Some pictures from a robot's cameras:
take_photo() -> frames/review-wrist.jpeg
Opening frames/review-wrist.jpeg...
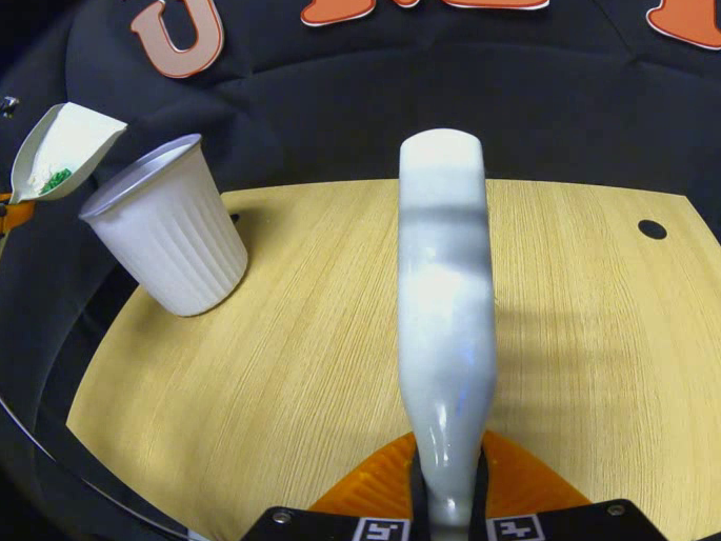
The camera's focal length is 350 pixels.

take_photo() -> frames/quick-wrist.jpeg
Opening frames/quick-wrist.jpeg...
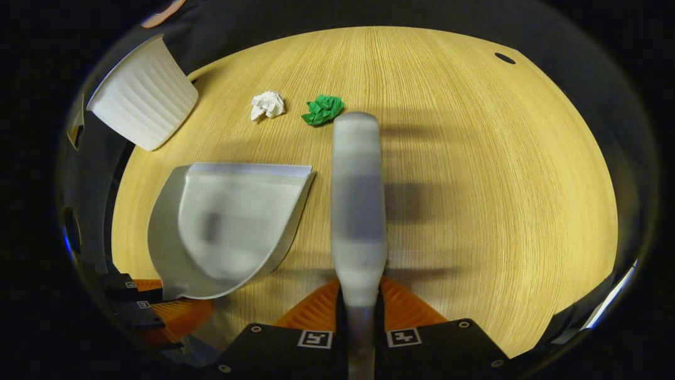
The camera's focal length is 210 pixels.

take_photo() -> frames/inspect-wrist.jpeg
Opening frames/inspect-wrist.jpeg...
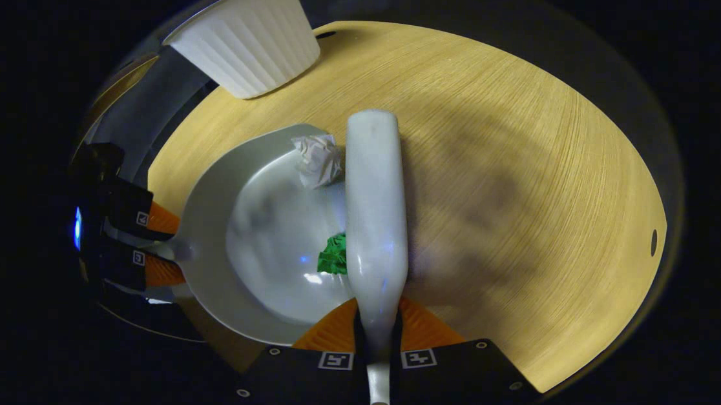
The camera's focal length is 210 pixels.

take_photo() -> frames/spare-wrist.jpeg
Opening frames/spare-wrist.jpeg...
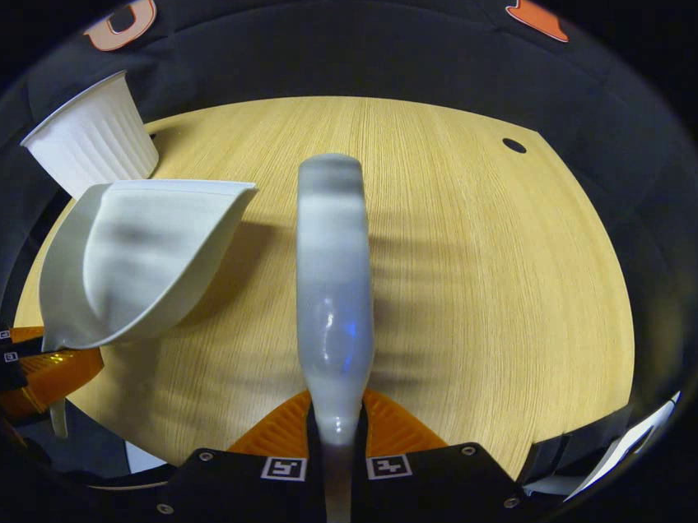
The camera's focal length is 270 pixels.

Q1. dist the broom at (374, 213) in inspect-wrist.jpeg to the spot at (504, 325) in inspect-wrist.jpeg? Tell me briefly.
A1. approx 14.9 centimeters

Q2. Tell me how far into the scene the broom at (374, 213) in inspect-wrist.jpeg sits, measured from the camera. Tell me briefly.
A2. Around 11.3 centimeters.

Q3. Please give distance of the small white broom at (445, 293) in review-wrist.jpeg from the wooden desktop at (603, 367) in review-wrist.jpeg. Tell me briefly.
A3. Approximately 24.9 centimeters.

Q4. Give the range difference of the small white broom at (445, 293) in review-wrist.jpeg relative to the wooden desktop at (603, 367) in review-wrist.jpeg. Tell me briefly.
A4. Close to -12.7 centimeters.

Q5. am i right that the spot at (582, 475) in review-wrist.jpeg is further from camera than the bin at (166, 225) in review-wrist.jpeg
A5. no

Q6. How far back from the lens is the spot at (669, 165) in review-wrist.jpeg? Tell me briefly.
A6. Approximately 36.0 centimeters.

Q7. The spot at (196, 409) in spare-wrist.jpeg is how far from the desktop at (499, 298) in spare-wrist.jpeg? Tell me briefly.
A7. Around 27.3 centimeters.

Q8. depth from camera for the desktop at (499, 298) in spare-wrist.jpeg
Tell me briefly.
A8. It's 20.6 centimeters away.

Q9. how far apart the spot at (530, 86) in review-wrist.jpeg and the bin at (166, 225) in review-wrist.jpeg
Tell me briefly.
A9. Around 52.3 centimeters, point to point.

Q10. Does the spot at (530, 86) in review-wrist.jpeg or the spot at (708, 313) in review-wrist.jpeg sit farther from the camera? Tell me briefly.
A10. The spot at (530, 86) in review-wrist.jpeg, it's more distant.

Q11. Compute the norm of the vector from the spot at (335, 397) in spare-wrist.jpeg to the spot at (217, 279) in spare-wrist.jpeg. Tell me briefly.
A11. approx 15.9 centimeters

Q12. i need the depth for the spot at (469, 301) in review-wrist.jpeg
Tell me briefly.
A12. Depth: 11.2 centimeters.

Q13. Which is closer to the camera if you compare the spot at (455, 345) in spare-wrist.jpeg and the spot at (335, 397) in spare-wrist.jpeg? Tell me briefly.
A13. The spot at (335, 397) in spare-wrist.jpeg.

